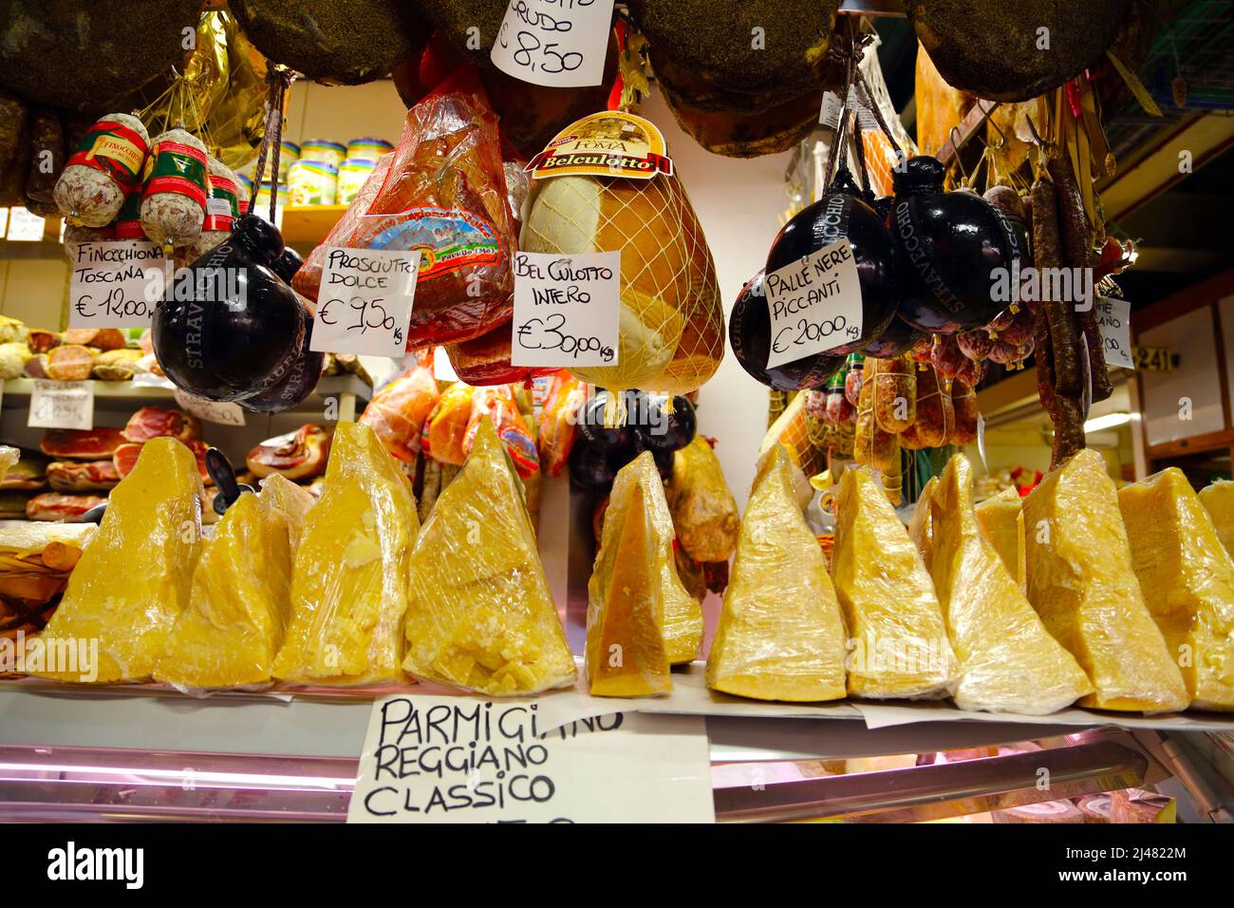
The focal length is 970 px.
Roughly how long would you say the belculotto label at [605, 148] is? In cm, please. 13.3
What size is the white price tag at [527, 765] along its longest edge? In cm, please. 28.0
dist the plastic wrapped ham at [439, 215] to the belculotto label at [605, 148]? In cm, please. 18.0
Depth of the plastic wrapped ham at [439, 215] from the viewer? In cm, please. 91.6
